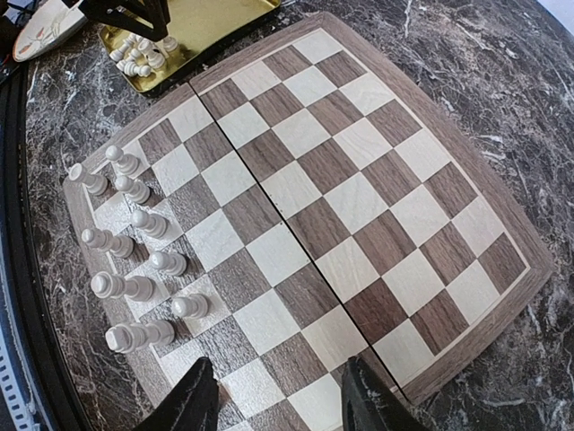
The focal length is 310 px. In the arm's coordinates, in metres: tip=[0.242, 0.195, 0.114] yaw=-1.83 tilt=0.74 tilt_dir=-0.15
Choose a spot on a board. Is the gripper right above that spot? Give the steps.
Board: pixel (343, 228)
Spot straight below the gripper: (293, 343)
Error right in the image ≈ 0.032 m
Error up in the image ≈ 0.067 m
Image right, in the arm's axes = (cos(yaw), sin(yaw)) = (cos(-1.83), sin(-1.83)) = (-0.256, -0.967)
Image up, in the arm's axes = (-sin(yaw), cos(yaw)) = (0.967, -0.256)
Move = error right * image right + error up * image up = 0.032 * (-0.256, -0.967) + 0.067 * (0.967, -0.256) = (0.057, -0.048) m
Goal = tip + move = (0.242, 0.195) + (0.057, -0.048) = (0.299, 0.147) m
Length of the move = sqrt(0.057^2 + (-0.048)^2) = 0.075 m
Lined up (within 0.02 m)? 0.075 >= 0.02, so no
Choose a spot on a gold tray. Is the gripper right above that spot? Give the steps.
Gold tray: pixel (202, 24)
Spot straight below the gripper: (293, 343)
Error right in the image ≈ -0.093 m
Error up in the image ≈ 0.302 m
Image right, in the arm's axes = (cos(yaw), sin(yaw)) = (cos(-1.83), sin(-1.83)) = (-0.256, -0.967)
Image up, in the arm's axes = (-sin(yaw), cos(yaw)) = (0.967, -0.256)
Move = error right * image right + error up * image up = -0.093 * (-0.256, -0.967) + 0.302 * (0.967, -0.256) = (0.316, 0.013) m
Goal = tip + move = (0.242, 0.195) + (0.316, 0.013) = (0.558, 0.208) m
Length of the move = sqrt(0.316^2 + 0.013^2) = 0.316 m
Lined up (within 0.02 m)? 0.316 >= 0.02, so no
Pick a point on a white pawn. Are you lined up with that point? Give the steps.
White pawn: pixel (96, 183)
Spot straight below the gripper: (293, 343)
Error right in the image ≈ -0.147 m
Error up in the image ≈ 0.106 m
Image right, in the arm's axes = (cos(yaw), sin(yaw)) = (cos(-1.83), sin(-1.83)) = (-0.256, -0.967)
Image up, in the arm's axes = (-sin(yaw), cos(yaw)) = (0.967, -0.256)
Move = error right * image right + error up * image up = -0.147 * (-0.256, -0.967) + 0.106 * (0.967, -0.256) = (0.140, 0.115) m
Goal = tip + move = (0.242, 0.195) + (0.140, 0.115) = (0.382, 0.310) m
Length of the move = sqrt(0.140^2 + 0.115^2) = 0.181 m
Lined up (within 0.02 m)? 0.181 >= 0.02, so no
